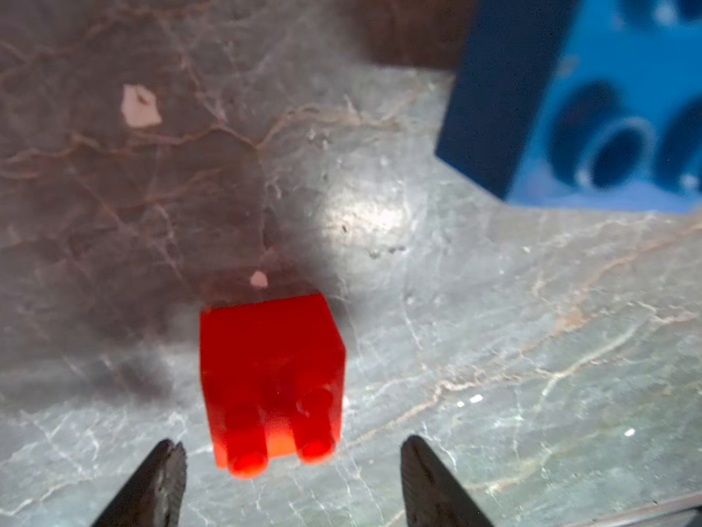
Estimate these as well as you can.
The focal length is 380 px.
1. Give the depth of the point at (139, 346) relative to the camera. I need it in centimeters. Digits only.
8.8
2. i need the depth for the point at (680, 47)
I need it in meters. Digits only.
0.046
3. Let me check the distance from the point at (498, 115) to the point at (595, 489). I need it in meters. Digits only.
0.240
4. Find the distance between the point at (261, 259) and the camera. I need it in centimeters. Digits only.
8.7
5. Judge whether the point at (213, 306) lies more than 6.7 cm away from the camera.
Yes
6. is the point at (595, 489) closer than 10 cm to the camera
No
